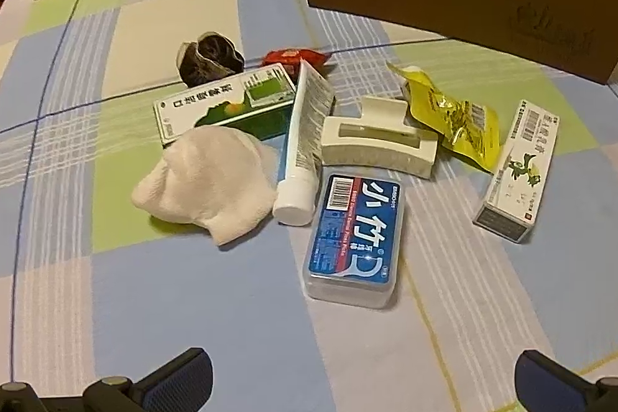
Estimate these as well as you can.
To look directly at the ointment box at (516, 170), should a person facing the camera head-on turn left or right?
Left
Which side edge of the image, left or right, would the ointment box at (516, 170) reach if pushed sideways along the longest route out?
Left
